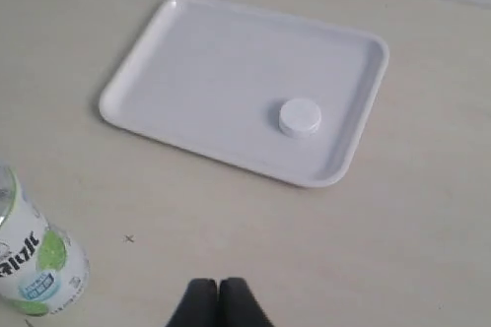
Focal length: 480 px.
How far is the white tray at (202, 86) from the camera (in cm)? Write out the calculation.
True size: about 25.7 cm
Edges: (135, 45), (365, 120)
Apparent size = sqrt((365 - 135)^2 + (120 - 45)^2) = 242 px
Depth = focal length * true size / apparent size = 480 * 25.7 / 242 = 51.0 cm
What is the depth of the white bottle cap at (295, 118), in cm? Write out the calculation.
True size: about 3.8 cm
Edges: (280, 118), (320, 118)
Apparent size = 320 - 280 = 40 px
Depth = focal length * true size / apparent size = 480 * 3.8 / 40 = 45.6 cm
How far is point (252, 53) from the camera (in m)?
0.524
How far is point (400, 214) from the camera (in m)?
0.419
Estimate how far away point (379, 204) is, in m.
0.425
